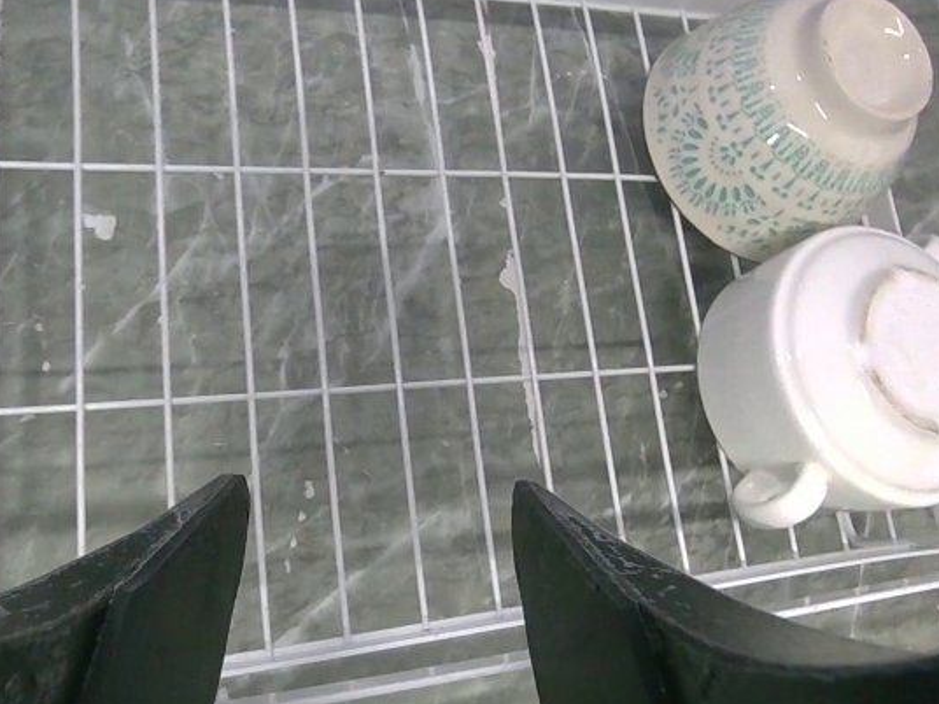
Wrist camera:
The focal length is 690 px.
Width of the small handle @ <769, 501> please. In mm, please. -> I'd say 19 millimeters.
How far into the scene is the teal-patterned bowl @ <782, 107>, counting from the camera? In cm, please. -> About 25.1 centimeters.
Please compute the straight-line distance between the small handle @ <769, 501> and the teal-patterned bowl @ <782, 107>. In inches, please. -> Roughly 5.7 inches.
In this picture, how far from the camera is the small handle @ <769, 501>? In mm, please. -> About 240 millimeters from the camera.
